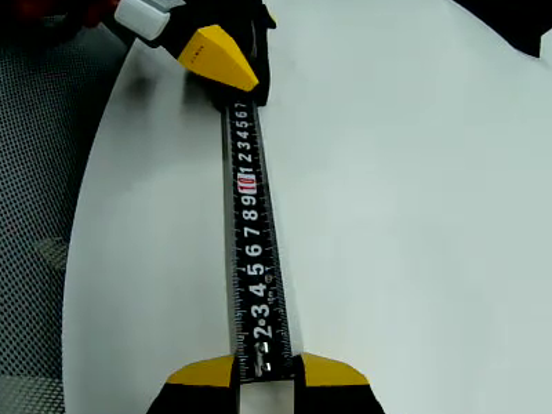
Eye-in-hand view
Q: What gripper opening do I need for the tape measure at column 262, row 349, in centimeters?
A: 2.2 centimeters
